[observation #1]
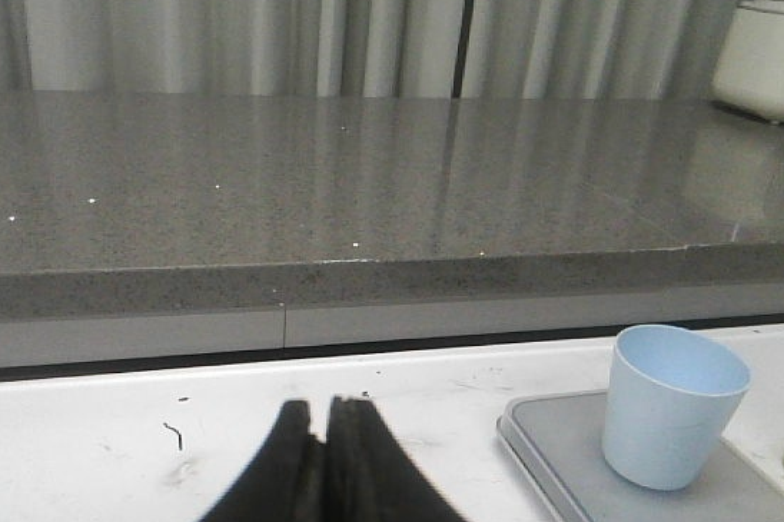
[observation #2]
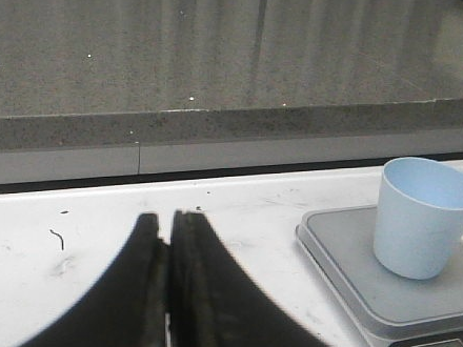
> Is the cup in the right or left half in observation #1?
Right.
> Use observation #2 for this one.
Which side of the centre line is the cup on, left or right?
Right.
